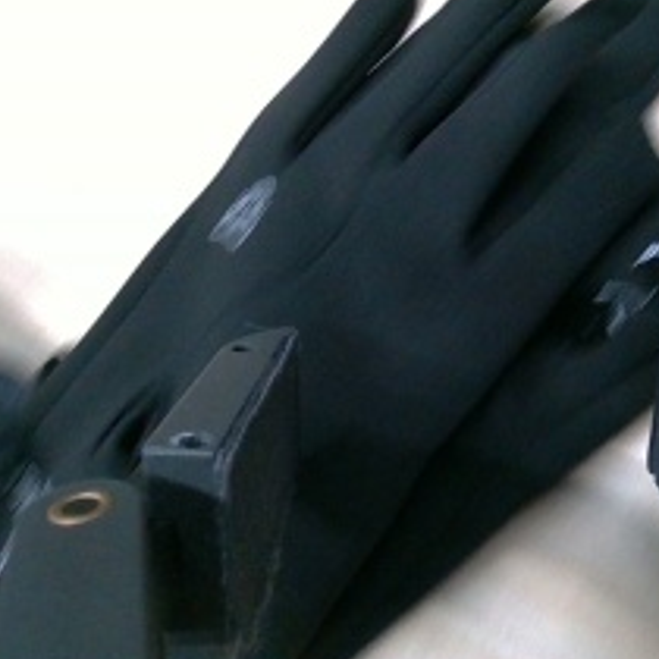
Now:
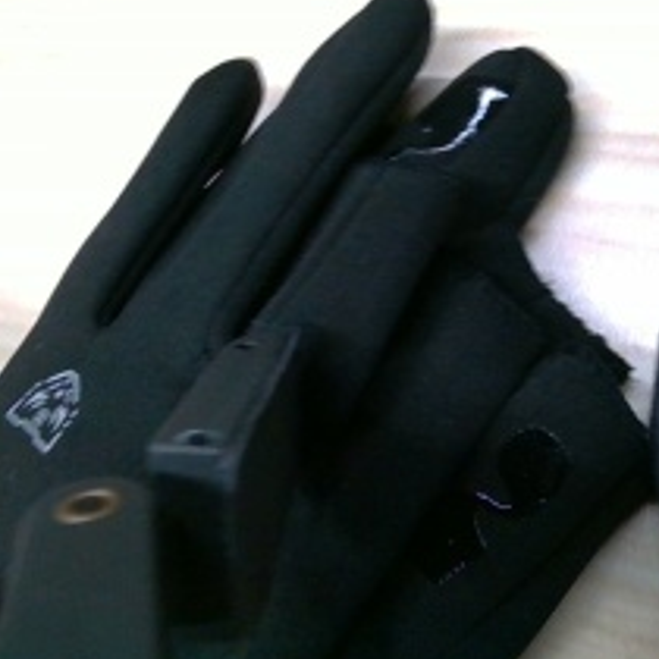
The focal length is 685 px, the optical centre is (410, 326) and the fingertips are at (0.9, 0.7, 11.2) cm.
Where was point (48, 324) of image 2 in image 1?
[247, 151]
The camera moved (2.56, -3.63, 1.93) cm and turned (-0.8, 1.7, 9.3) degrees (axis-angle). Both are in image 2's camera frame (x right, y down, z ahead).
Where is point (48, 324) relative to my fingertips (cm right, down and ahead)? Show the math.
Match in image 1: (247, 151)
Lens distortion: small
With the camera's turn undone = (247, 151) rotated by (0.8, -1.7, -9.3) degrees = (198, 170)
Shift in y = 170 - 324 = -154 px
Pixels from centre = 170 - 326 = -156 px
Depth = (focal length · move down - pixels from centre · move ahead) / shift = (685 · (-3.63) - (-156) · 1.93) / (-154) = (-2486.55 - (-301.08)) / (-154) = -2185.47 / (-154) = 14.2 cm
Right of the camera = (x - centre x) · depth / focal length = (48 - 410) · 14.2 / 685 = -7.5 cm
Down from the camera = (y - centre y) · depth / focal length = (324 - 326) · 14.2 / 685 = 0.0 cm
Offset = (right, down, depth) - fingertips = (-7.5, 0.0, 14.2) - (0.9, 0.7, 11.2) = (-8.4, -0.7, 3.0) cm
Would closing now pinch that exact spot? no
